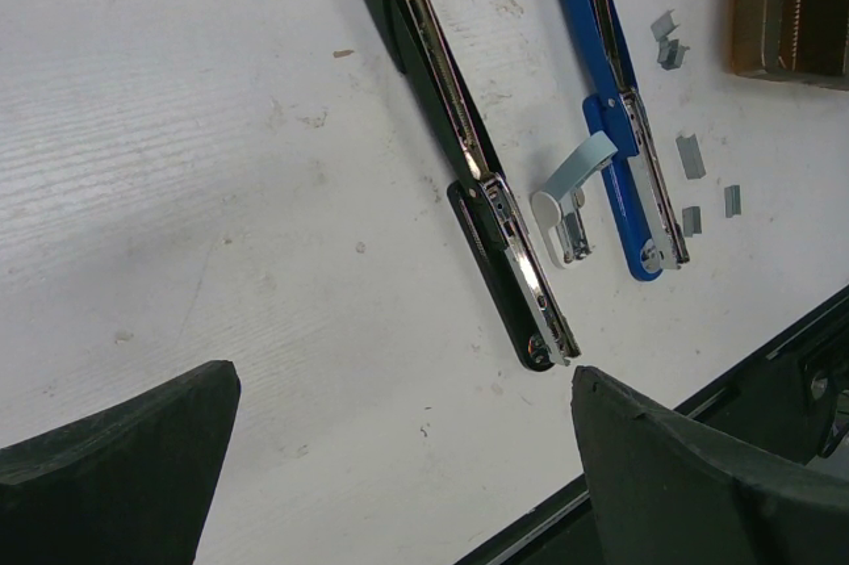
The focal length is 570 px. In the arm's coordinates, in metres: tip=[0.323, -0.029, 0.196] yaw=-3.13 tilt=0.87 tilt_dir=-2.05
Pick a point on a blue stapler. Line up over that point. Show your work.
Blue stapler: at (652, 238)
Going straight down, the gripper lands at: (249, 296)
Offset right in the picture ~ 0.301 m
Offset up in the picture ~ 0.032 m
Picture right, in the arm's axes = (cos(yaw), sin(yaw)) = (cos(-3.13), sin(-3.13)) = (-1.000, -0.012)
Picture up, in the arm's axes = (-sin(yaw), cos(yaw)) = (0.012, -1.000)
Move = offset right * picture right + offset up * picture up = 0.301 * (-1.000, -0.012) + 0.032 * (0.012, -1.000) = (-0.301, -0.036) m
Target = tip + move = (0.323, -0.029) + (-0.301, -0.036) = (0.022, -0.065) m
Length of the move = sqrt((-0.301)**2 + (-0.036)**2) = 0.303 m
Lined up to begin with (within 0.02 m)? 0.303 >= 0.02, so no
